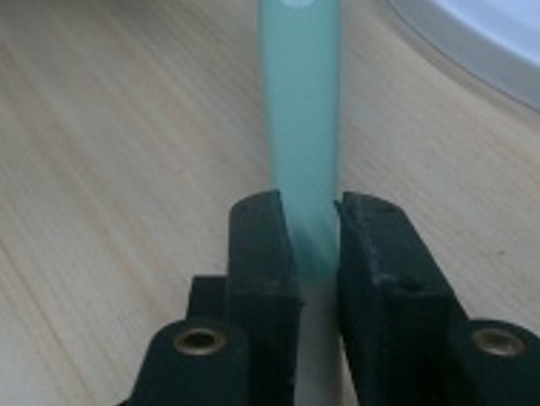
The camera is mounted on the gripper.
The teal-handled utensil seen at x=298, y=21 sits 0.110 m from the camera.
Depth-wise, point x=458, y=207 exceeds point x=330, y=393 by 0.052 m.
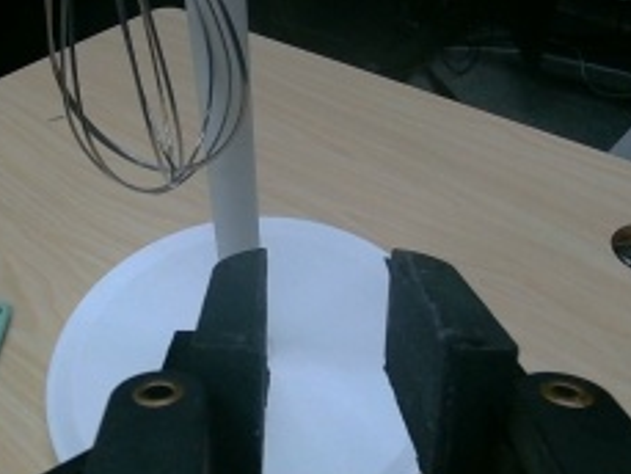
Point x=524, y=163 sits 0.446 m from the camera.
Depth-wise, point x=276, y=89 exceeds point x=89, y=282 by 0.168 m.
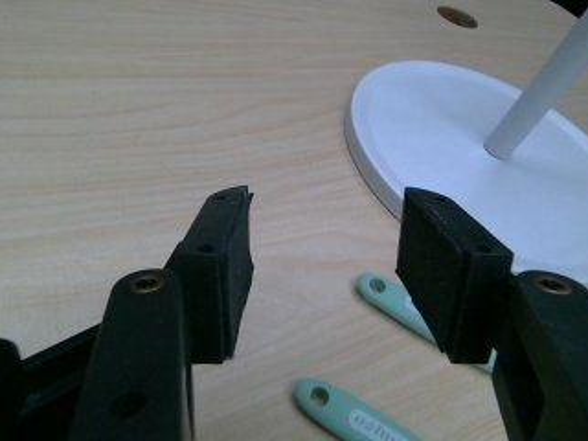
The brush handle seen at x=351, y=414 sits 0.145 m from the camera.
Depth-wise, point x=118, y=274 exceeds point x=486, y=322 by 0.085 m.
